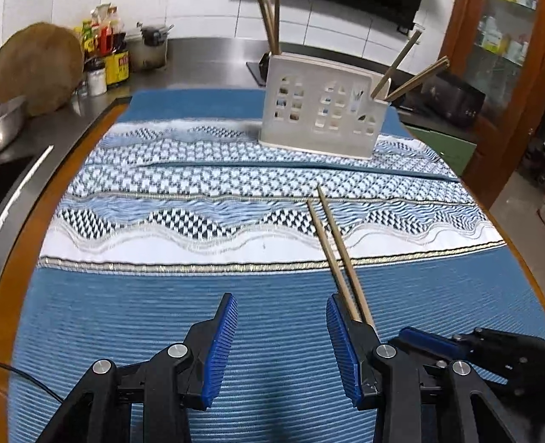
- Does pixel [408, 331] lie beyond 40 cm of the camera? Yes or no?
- no
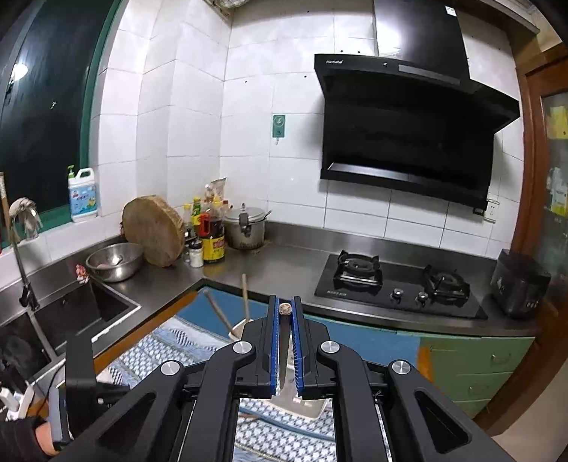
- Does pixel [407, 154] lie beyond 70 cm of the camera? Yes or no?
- yes
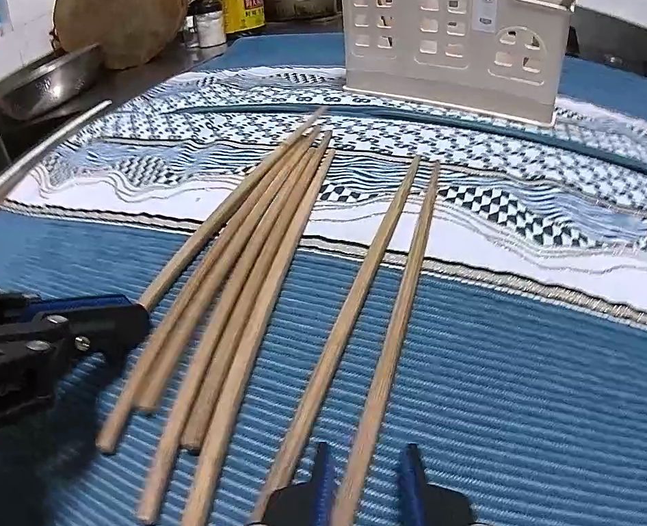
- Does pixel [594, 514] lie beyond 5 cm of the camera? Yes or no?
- yes
